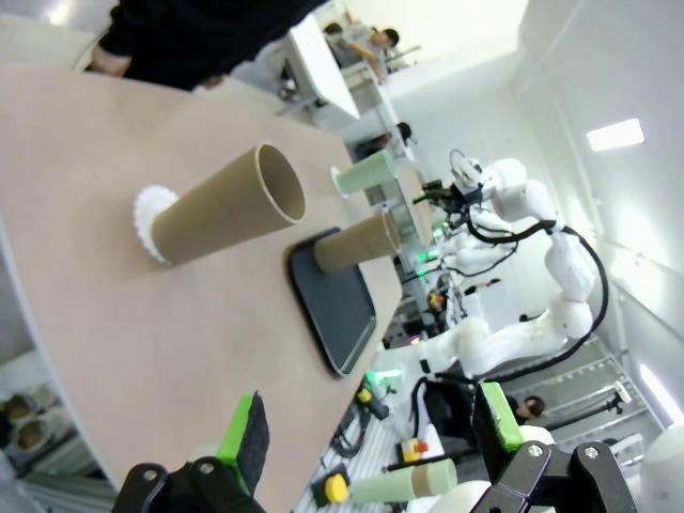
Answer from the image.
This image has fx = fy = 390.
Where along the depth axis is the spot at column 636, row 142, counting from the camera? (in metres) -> 2.43 m
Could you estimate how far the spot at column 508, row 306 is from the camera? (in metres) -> 2.60 m
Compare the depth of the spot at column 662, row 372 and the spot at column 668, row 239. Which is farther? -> the spot at column 662, row 372
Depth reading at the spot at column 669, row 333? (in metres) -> 2.68 m
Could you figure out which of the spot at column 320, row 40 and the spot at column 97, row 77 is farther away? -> the spot at column 320, row 40
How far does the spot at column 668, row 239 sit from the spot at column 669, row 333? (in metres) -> 0.95 m
